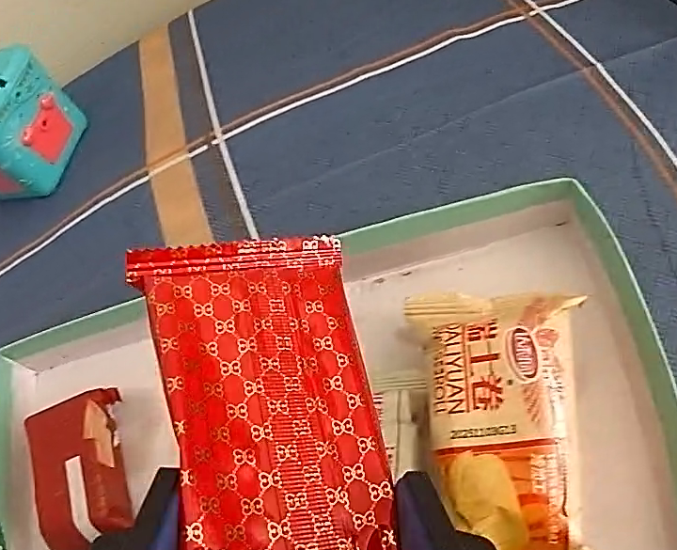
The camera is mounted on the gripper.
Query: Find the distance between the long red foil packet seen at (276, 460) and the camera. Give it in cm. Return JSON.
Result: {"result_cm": 11.0}
